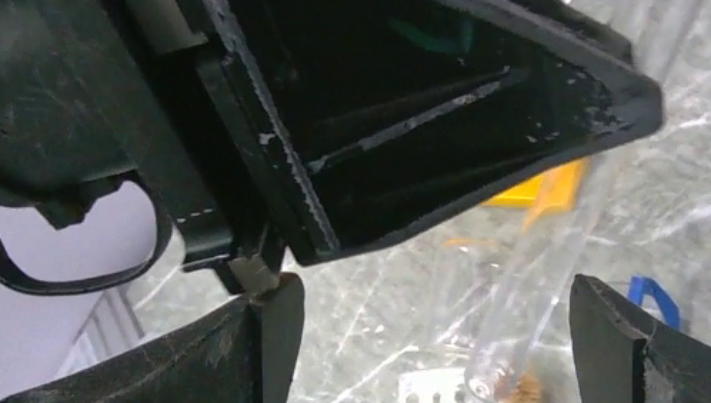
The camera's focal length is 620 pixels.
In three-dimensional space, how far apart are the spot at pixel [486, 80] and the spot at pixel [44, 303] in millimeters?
707
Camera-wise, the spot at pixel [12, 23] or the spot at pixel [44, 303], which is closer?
spot at pixel [12, 23]
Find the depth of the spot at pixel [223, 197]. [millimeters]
120
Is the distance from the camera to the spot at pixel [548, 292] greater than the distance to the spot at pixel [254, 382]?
yep
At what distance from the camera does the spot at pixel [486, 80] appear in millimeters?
124
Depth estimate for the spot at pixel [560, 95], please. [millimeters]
126
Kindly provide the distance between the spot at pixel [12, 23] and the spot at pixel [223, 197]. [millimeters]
45
